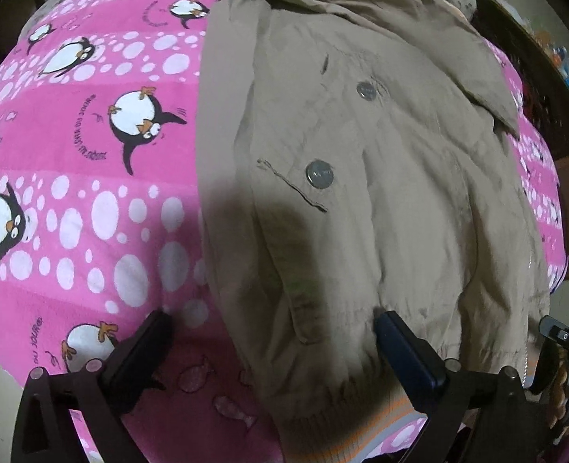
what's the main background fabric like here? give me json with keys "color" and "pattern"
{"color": "pink", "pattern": "penguins and white dots"}

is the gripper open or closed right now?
it's open

Give the 3D distance separating the pink penguin blanket near (88, 190) and the spot at (190, 214).
6.2 centimeters.

how far away is the pink penguin blanket near (88, 190) from the camera in this shot
9.7 centimeters.

i need the depth for the spot at (278, 115)
11.7 centimeters.

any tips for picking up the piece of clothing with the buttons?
pinch a fold of the fabric and lift gently

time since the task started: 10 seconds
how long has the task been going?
10 seconds

